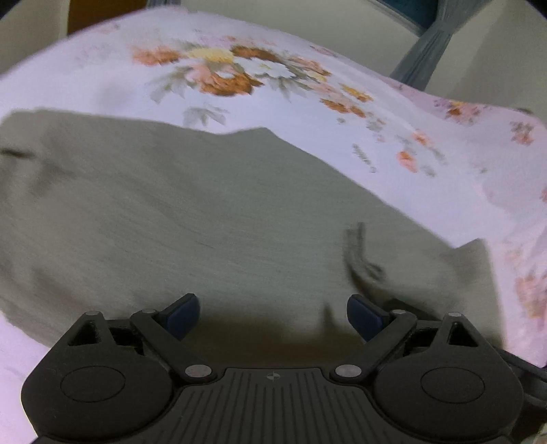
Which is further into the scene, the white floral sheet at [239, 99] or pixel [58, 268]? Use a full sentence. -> Of the white floral sheet at [239, 99] and pixel [58, 268], the camera is farther from the white floral sheet at [239, 99].
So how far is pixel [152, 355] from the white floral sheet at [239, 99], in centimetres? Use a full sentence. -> Measured point to point, pixel [152, 355] and the white floral sheet at [239, 99] are 36.0 cm apart.
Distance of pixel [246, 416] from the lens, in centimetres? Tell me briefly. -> The distance from the camera to pixel [246, 416] is 4.5 cm.
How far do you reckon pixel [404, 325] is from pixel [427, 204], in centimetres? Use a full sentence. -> A straight line from pixel [404, 325] to pixel [427, 204] would be 35.4 cm long.
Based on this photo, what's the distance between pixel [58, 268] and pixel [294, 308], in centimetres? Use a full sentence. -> Taking depth into account, pixel [58, 268] and pixel [294, 308] are 17.1 cm apart.
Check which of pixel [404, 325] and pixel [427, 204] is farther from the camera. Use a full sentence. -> Between pixel [404, 325] and pixel [427, 204], the more distant from the lens is pixel [427, 204].
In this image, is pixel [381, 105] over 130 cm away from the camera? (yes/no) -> No.
